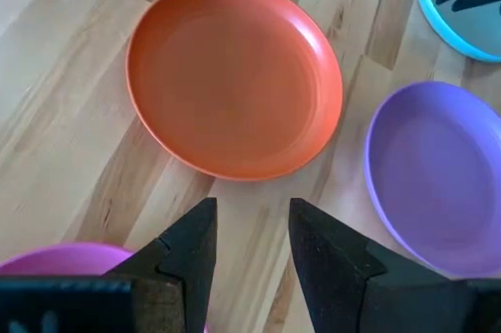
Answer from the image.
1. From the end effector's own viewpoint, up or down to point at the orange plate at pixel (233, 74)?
up
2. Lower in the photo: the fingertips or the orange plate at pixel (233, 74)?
the fingertips
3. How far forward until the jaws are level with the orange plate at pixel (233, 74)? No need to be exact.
9 inches
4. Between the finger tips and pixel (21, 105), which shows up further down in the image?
the finger tips
